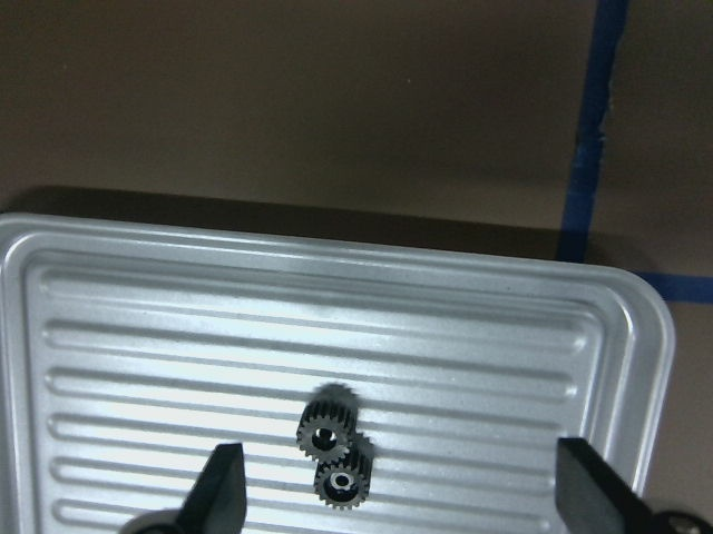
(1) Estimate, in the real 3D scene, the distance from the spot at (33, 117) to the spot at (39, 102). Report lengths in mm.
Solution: ~6 millimetres
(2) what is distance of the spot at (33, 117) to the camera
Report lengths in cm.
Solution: ~19.1 centimetres
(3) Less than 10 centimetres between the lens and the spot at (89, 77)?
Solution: No
